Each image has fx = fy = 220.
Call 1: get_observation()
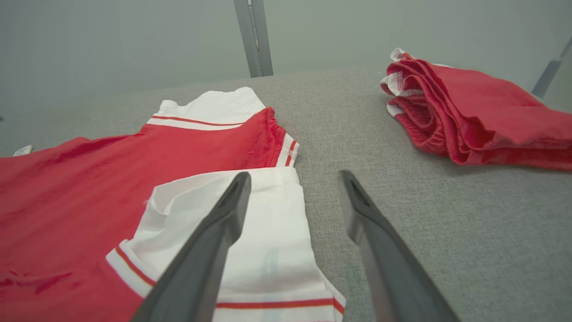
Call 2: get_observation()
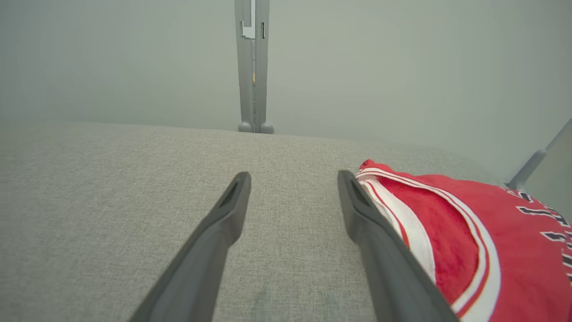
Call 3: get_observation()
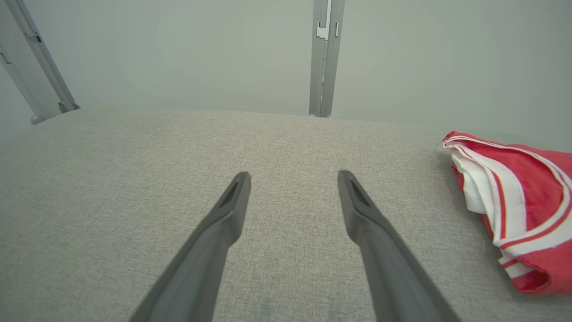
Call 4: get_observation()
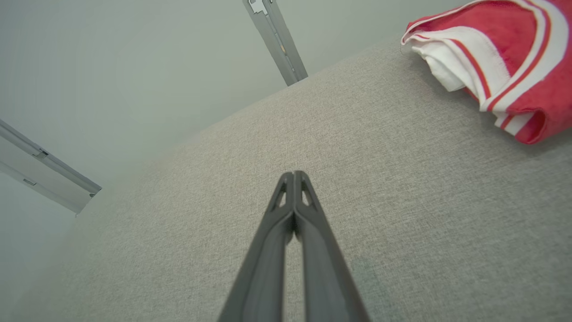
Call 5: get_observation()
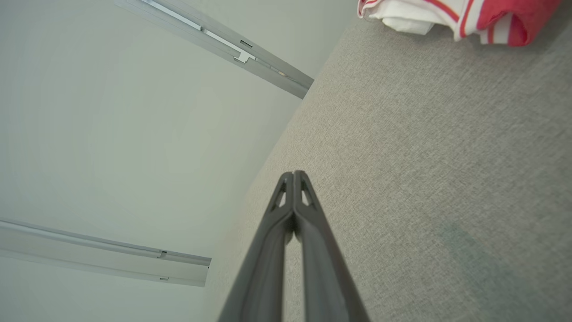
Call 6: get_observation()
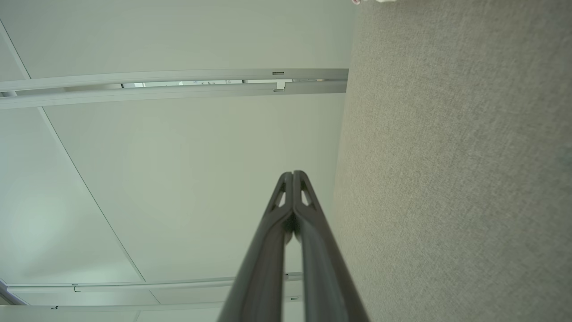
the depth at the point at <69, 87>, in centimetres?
53.6 cm
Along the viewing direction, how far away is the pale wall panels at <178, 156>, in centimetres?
59.2 cm
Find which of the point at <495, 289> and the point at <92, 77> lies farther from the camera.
the point at <92, 77>
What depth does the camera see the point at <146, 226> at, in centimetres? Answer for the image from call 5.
74.4 cm
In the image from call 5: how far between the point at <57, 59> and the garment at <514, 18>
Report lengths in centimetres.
66.8 cm
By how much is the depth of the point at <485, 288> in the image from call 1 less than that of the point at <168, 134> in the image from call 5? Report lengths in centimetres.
40.6 cm
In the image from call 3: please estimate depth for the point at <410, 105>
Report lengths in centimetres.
66.8 cm
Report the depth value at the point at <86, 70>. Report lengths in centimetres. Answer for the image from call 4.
65.6 cm
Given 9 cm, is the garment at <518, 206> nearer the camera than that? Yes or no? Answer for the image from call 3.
no
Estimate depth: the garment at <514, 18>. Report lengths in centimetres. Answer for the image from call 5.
10.8 cm
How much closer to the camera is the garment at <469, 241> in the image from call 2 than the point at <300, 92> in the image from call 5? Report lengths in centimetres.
39.3 cm
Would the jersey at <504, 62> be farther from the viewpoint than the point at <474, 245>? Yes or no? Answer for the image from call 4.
yes
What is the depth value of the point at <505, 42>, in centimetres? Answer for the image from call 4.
15.7 cm
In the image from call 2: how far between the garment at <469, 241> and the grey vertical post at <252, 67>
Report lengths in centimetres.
57.4 cm
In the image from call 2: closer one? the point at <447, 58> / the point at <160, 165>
the point at <160, 165>
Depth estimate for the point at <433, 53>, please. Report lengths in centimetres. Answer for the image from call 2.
55.5 cm
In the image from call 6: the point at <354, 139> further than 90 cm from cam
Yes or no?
no
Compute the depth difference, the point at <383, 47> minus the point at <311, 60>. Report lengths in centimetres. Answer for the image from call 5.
-28.7 cm
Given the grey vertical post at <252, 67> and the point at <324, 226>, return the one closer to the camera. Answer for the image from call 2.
the point at <324, 226>
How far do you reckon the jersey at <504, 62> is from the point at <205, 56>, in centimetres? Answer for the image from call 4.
68.2 cm
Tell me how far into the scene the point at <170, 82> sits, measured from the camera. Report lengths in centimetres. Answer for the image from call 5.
48.0 cm
